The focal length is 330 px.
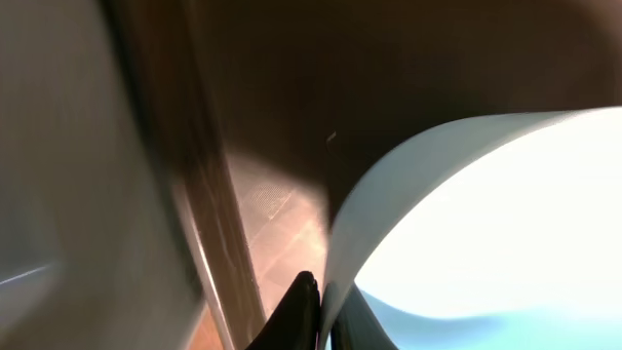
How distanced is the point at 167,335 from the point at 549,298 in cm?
14.3

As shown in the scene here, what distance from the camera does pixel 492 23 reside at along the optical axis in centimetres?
10.1

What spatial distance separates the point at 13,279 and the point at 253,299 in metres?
0.086

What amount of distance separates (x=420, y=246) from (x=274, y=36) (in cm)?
8.8

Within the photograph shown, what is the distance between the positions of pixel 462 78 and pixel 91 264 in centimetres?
11.7

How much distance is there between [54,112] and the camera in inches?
2.81

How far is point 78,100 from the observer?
0.077m

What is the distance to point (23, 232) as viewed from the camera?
0.210ft

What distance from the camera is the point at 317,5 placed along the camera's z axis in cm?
9.9

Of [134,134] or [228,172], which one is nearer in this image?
[134,134]

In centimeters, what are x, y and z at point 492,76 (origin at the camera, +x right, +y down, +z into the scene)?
(5.9, -3.2, 10.7)

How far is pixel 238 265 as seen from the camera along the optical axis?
0.129 meters

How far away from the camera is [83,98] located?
0.257 ft

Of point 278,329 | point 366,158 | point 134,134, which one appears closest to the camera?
point 278,329

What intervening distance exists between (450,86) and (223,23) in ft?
0.244

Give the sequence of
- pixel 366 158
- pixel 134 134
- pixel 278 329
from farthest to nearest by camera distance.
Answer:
1. pixel 366 158
2. pixel 134 134
3. pixel 278 329

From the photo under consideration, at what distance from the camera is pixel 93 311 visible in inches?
3.08

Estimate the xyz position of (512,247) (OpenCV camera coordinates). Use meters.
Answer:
(0.076, 0.027, 0.122)

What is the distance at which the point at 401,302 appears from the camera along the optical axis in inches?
5.15

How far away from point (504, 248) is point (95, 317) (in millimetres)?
131

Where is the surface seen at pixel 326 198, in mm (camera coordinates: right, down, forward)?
(6, 9, 123)

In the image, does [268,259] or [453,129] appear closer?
[453,129]

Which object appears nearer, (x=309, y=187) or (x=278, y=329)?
(x=278, y=329)
